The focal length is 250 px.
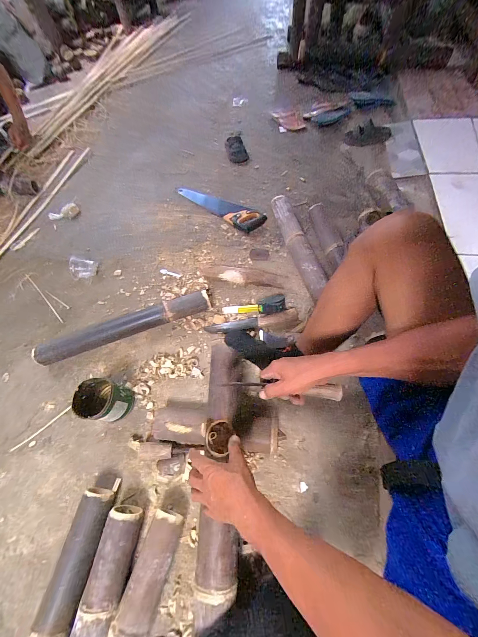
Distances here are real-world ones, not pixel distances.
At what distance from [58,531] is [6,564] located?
0.369 feet

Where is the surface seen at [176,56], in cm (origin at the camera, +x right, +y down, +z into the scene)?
(-31.9, -132.7, 125.5)

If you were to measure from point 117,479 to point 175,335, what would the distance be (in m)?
0.394

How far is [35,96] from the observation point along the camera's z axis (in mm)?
1490

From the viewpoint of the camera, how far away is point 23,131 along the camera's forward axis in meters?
1.226

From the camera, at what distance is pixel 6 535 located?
0.570 meters

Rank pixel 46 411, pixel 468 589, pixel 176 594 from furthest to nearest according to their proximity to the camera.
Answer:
pixel 46 411, pixel 176 594, pixel 468 589

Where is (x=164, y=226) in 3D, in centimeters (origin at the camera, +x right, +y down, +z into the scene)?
(-29.7, -36.5, 98.7)

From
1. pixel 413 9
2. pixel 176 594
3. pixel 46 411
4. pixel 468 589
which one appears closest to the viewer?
pixel 468 589

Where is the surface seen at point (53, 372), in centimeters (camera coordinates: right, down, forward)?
(-55.5, 16.2, 74.1)

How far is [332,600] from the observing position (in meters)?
0.239

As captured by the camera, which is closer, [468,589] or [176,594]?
[468,589]

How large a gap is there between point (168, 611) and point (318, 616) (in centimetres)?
45.6

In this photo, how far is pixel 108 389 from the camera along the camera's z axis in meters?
0.640

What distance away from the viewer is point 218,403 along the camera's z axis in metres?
0.587

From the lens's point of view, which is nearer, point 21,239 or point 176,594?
point 176,594

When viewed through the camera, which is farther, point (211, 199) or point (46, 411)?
point (211, 199)

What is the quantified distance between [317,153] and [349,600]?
1.377 meters

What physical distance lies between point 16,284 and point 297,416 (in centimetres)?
109.0

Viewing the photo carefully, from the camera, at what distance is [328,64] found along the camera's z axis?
2.888 feet

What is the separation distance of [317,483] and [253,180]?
1077 millimetres

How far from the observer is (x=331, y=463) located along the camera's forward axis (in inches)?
23.35

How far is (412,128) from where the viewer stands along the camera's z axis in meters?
1.097
